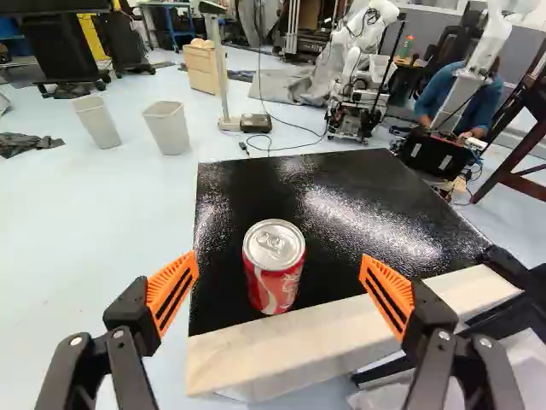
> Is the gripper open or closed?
The gripper is open.
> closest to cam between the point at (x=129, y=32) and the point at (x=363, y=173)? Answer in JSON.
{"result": "point at (x=363, y=173)"}
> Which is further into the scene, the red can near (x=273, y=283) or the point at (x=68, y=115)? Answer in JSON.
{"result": "point at (x=68, y=115)"}
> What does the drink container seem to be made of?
It seems to be made of metal.
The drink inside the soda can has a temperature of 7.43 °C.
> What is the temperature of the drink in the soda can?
7.43 °C
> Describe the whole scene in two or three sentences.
A red soda can stands on a black, glossy surface with a pale front edge, between two orange-tipped gripper fingers. Behind it is a workshop or lab with a light floor, two pale bins, a white robot arm and assorted equipment. A person in a blue top is bent over something at the right.
